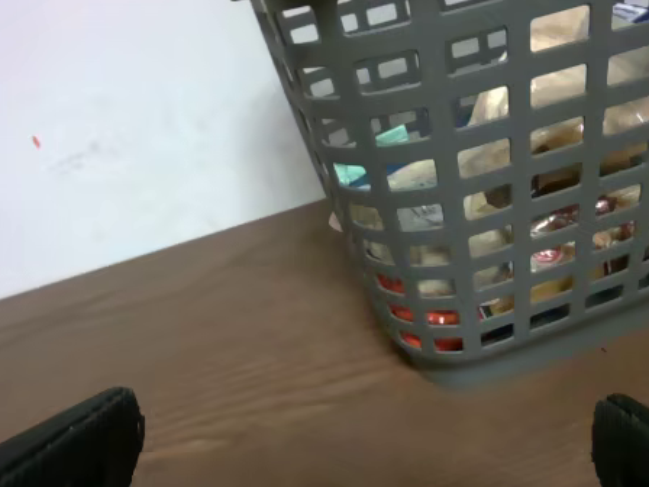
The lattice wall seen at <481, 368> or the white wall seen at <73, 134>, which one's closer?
That's the lattice wall.
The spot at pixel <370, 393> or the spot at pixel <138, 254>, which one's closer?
That's the spot at pixel <370, 393>.
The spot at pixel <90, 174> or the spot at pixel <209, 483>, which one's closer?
That's the spot at pixel <209, 483>.
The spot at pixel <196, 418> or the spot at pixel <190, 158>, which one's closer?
That's the spot at pixel <196, 418>.
